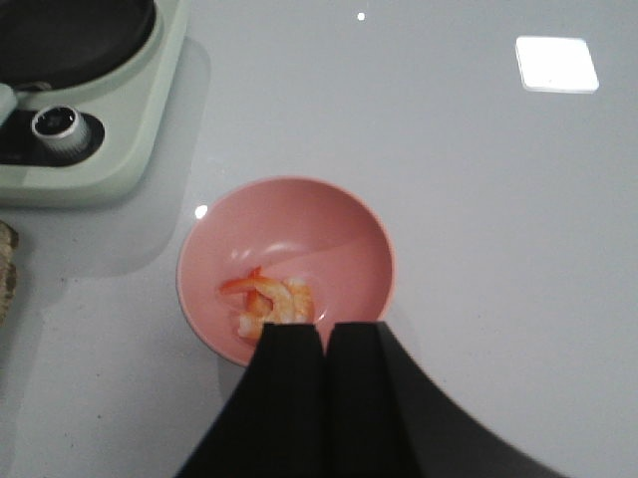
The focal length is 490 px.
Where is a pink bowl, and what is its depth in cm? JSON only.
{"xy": [302, 228], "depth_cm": 36.1}
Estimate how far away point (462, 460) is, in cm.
6.8
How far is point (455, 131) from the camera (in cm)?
43.7
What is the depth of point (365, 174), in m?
0.414
